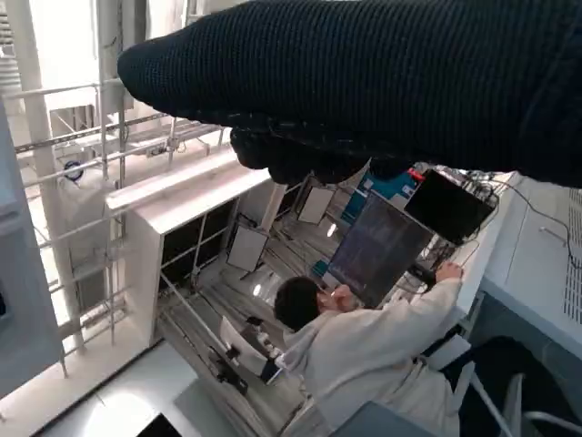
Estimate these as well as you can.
I'm trying to tell which is farther from the camera, pixel <346, 303> or pixel <460, 122>.
[a] pixel <460, 122>
[b] pixel <346, 303>
Answer:
[b]
What's the distance to pixel <352, 82> from the camera position?
[a] 0.06 m
[b] 0.12 m
Answer:
[a]
So how far away from us is pixel <308, 310> in this picture?
[a] 12.04 m
[b] 1.20 m
[c] 2.58 m
[d] 5.58 m
Answer:
[b]
Give an estimate of the distance between pixel <352, 82> and pixel <308, 310>.
[a] 0.42 m
[b] 0.70 m
[c] 1.18 m
Answer:
[c]
What distance separates pixel <478, 150> from the camera?
[a] 0.02 m
[b] 0.06 m
[c] 0.01 m
[d] 0.03 m
Answer:
[b]
What depth would a depth sensor at the camera report for pixel <264, 56>?
[a] 0.12 m
[b] 0.04 m
[c] 0.20 m
[d] 0.07 m
Answer:
[d]
How far is pixel <446, 157> from where the picture was taken?
[a] 0.06 m
[b] 0.26 m
[c] 0.10 m
[d] 0.16 m
Answer:
[a]
